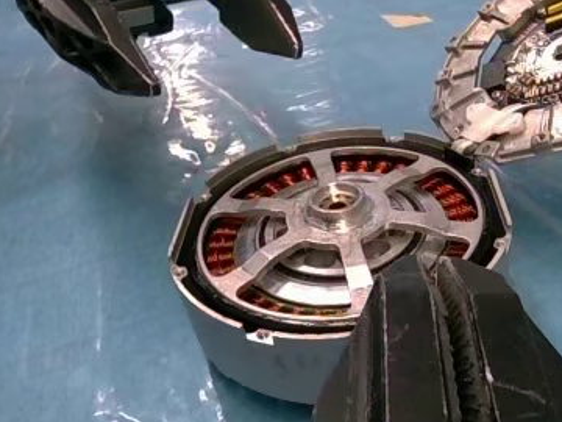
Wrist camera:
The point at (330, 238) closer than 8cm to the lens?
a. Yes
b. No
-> b. No
